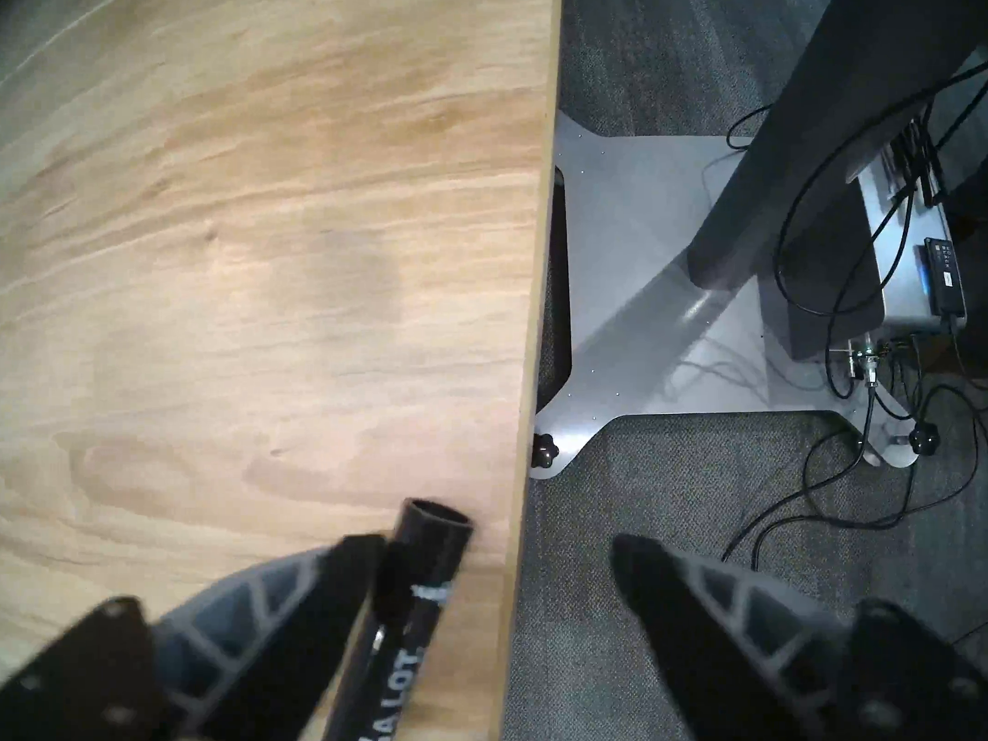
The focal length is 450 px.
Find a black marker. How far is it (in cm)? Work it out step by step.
Pixel: (388, 672)
Opposite edges: (341, 685), (403, 708)
Size in the image = √((403 - 341)² + (708 - 685)²) = 66 px
Actual size ≈ 1.6 cm
Distance = focal length · actual size / size in the image = 450 · 1.6 / 66 = 10.9 cm
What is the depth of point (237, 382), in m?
0.13
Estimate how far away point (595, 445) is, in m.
0.85
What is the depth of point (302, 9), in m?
0.14
